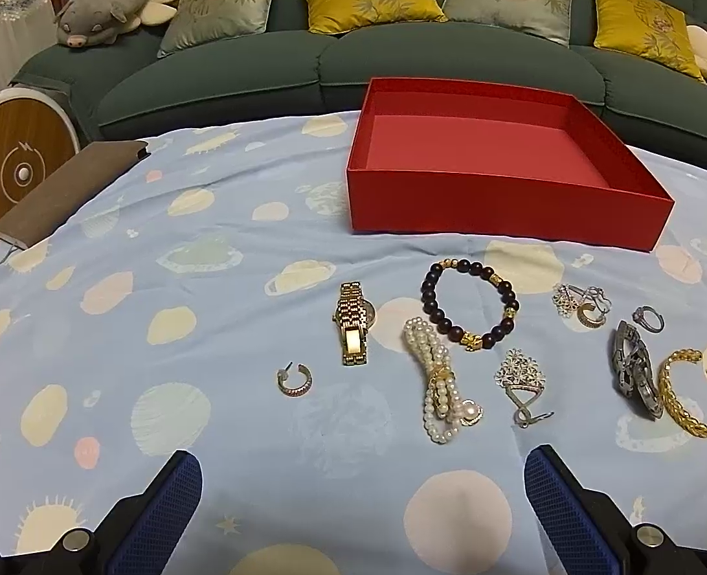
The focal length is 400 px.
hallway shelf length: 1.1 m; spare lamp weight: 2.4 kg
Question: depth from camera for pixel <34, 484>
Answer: 16cm

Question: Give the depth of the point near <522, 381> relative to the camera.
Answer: 19cm

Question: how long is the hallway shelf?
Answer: 1.1 m

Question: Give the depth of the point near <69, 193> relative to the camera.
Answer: 38cm

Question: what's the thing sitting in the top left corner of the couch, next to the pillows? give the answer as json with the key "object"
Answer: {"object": "stuffed animal"}

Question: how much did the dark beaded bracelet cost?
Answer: i can't tell its price from the photo.

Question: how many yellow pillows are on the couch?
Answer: there are two yellow pillows on the couch.

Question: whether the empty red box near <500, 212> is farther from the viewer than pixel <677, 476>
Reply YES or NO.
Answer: YES

